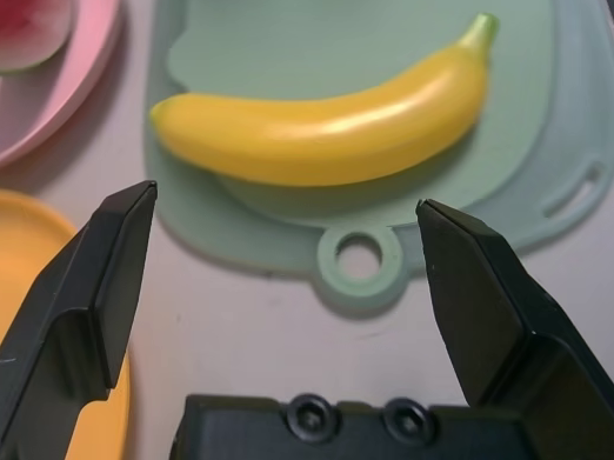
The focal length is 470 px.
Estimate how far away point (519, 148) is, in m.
0.20
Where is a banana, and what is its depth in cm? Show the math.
Location: (376, 132)
Edges: (185, 161), (488, 80)
Span in the image = sqrt((488 - 185)^2 + (161 - 80)^2) = 314 px
Physical span: about 13.7 cm
Distance from the camera = focal length * physical span / span in the image = 470 * 13.7 / 314 = 20.5 cm
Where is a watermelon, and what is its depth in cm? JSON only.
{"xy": [5, 18], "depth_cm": 24.4}
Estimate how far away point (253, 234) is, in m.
0.22
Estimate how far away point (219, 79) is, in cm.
25.4
